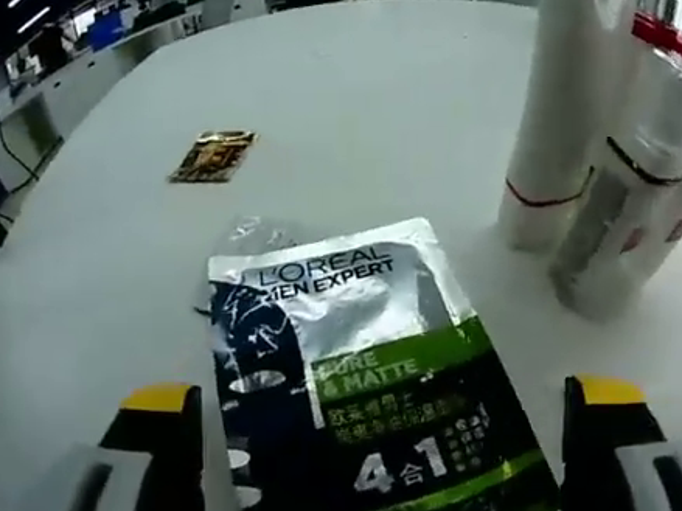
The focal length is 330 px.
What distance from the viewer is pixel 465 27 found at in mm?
470

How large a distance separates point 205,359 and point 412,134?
206 millimetres

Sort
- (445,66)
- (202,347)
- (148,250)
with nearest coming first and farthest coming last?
(202,347), (148,250), (445,66)

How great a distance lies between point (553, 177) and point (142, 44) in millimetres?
2761

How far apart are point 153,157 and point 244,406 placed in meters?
0.26

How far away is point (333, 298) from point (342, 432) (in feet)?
0.20

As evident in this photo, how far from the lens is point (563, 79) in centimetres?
8.6

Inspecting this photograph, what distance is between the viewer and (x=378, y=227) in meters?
0.18

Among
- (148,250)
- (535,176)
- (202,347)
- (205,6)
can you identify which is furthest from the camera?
(205,6)

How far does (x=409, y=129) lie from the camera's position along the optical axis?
23.8 cm

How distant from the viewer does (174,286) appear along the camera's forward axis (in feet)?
0.56

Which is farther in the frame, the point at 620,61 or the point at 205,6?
the point at 205,6

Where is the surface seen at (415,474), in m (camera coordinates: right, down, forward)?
(0.024, 0.080, 0.097)

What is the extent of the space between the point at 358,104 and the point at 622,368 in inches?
11.05

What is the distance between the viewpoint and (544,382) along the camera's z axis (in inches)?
4.42

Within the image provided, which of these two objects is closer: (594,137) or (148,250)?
(594,137)

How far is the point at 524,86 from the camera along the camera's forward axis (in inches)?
11.21

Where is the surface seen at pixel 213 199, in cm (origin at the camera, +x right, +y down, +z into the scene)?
(-8.9, -3.7, 21.4)

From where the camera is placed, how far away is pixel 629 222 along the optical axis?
0.08 metres

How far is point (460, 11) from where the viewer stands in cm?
58.6

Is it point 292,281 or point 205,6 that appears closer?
point 292,281

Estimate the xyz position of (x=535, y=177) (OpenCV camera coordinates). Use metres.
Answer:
(0.084, -0.033, 0.122)

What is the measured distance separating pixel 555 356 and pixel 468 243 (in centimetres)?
7.5
